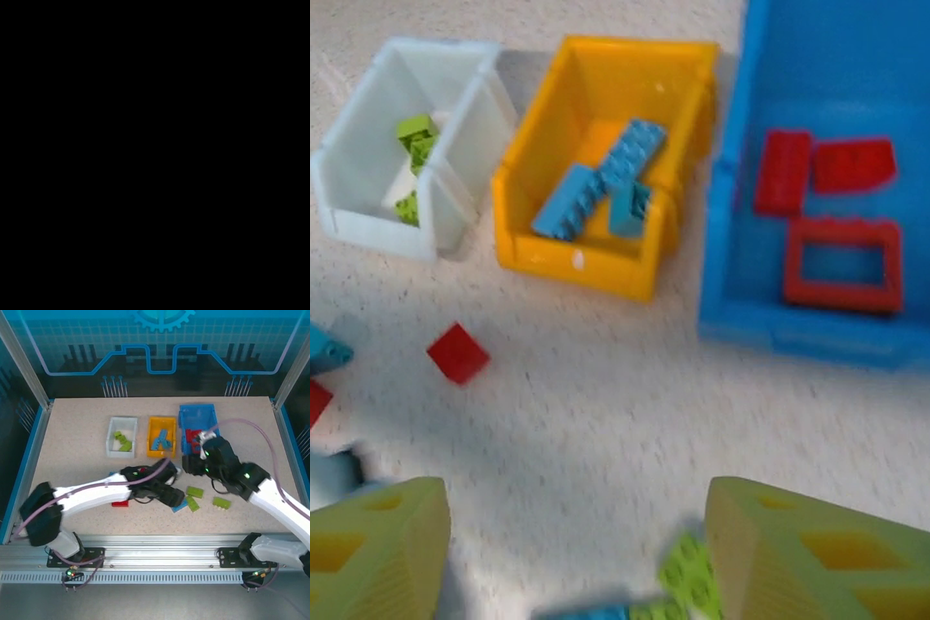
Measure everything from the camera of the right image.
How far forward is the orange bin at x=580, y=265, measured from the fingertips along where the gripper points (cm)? Something like 25.8 cm.
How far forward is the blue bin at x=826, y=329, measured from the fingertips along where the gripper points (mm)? The blue bin at x=826, y=329 is 172 mm ahead.
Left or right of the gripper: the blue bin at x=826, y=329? The blue bin at x=826, y=329? right.
